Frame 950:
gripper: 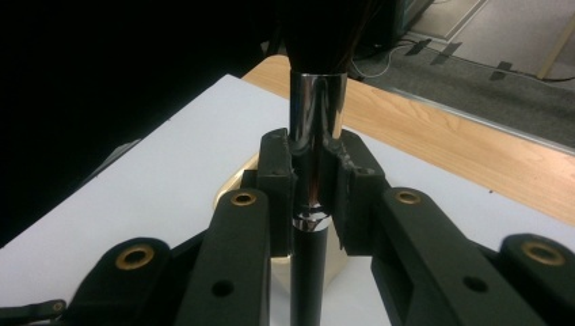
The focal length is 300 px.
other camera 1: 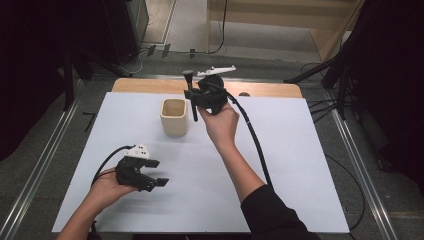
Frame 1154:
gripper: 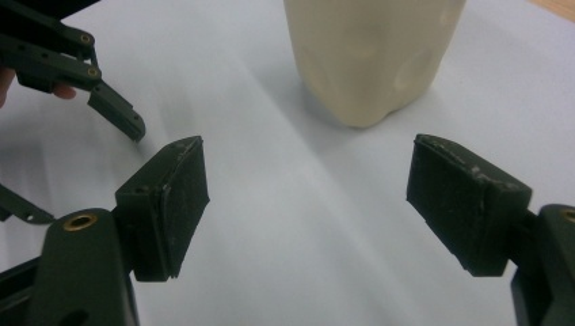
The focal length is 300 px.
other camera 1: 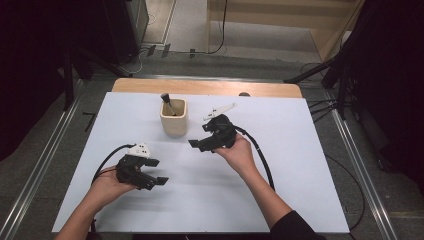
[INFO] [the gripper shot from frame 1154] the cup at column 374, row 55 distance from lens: 0.15 metres.
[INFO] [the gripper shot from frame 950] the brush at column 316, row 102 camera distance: 0.09 metres.
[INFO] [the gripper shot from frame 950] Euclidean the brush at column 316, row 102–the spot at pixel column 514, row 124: 1.38 metres.
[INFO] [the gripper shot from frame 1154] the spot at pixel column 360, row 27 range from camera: 0.13 metres.
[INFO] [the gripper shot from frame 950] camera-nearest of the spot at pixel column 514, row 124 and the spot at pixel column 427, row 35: The spot at pixel column 514, row 124.
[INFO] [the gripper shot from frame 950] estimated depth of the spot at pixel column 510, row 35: 1.45 metres.
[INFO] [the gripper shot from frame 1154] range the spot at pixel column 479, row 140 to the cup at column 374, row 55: 0.10 metres.
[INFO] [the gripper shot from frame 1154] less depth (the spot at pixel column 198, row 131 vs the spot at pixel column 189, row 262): The spot at pixel column 189, row 262.
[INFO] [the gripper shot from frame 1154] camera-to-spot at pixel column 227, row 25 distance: 0.29 metres.
